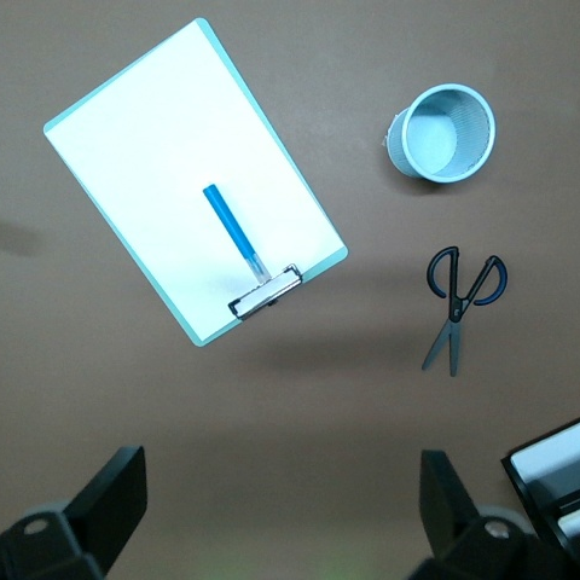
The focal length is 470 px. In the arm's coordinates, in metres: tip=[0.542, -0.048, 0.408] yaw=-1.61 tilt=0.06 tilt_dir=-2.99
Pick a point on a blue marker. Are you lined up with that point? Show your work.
Blue marker: pixel (212, 192)
Spot straight below the gripper: (301, 282)
Gap right in the image ≈ -0.099 m
Gap up in the image ≈ 0.106 m
Image right, in the arm's axes = (cos(yaw), sin(yaw)) = (cos(-1.61), sin(-1.61)) = (-0.039, -0.999)
Image up, in the arm's axes = (-sin(yaw), cos(yaw)) = (0.999, -0.039)
Move = gap right · image right + gap up · image up = -0.099 · (-0.039, -0.999) + 0.106 · (0.999, -0.039) = (0.110, 0.095) m
Target = tip + move = (0.542, -0.048) + (0.110, 0.095) = (0.652, 0.047) m
Distance to move = √(0.110² + 0.095²) = 0.145 m
Lined up (within 0.02 m)? 0.145 ≥ 0.02, so no
